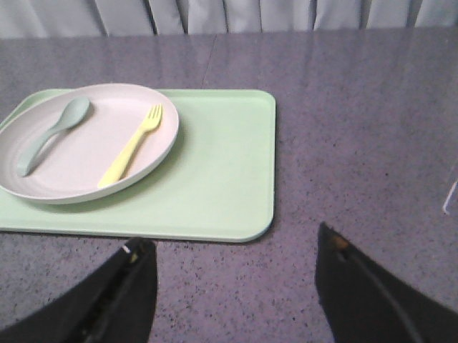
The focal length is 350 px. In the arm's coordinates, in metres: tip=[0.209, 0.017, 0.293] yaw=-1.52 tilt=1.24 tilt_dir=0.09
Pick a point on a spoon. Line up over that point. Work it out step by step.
Spoon: pixel (49, 133)
Going straight down, the gripper lands: below the image
Offset right in the image ≈ -0.252 m
Offset up in the image ≈ 0.311 m
Image right, in the arm's axes = (cos(yaw), sin(yaw)) = (cos(-1.52), sin(-1.52)) = (0.051, -0.999)
Image up, in the arm's axes = (-sin(yaw), cos(yaw)) = (0.999, 0.051)
Move = offset right × image right + offset up × image up = -0.252 × (0.051, -0.999) + 0.311 × (0.999, 0.051) = (0.298, 0.268) m
New position = tip + move = (0.209, 0.017) + (0.298, 0.268) = (0.507, 0.285) m
Distance to move = √(0.298² + 0.268²) = 0.401 m
Lined up already (within 0.02 m)? 0.401 ≥ 0.02, so no
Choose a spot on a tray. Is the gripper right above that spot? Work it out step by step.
Tray: pixel (222, 172)
Going straight down, the gripper lands: below the image
Offset right in the image ≈ -0.027 m
Offset up in the image ≈ 0.236 m
Image right, in the arm's axes = (cos(yaw), sin(yaw)) = (cos(-1.52), sin(-1.52)) = (0.051, -0.999)
Image up, in the arm's axes = (-sin(yaw), cos(yaw)) = (0.999, 0.051)
Move = offset right × image right + offset up × image up = -0.027 × (0.051, -0.999) + 0.236 × (0.999, 0.051) = (0.234, 0.039) m
New position = tip + move = (0.209, 0.017) + (0.234, 0.039) = (0.443, 0.056) m
Distance to move = √(0.234² + 0.039²) = 0.237 m
Lined up (within 0.02 m)? 0.237 ≥ 0.02, so no
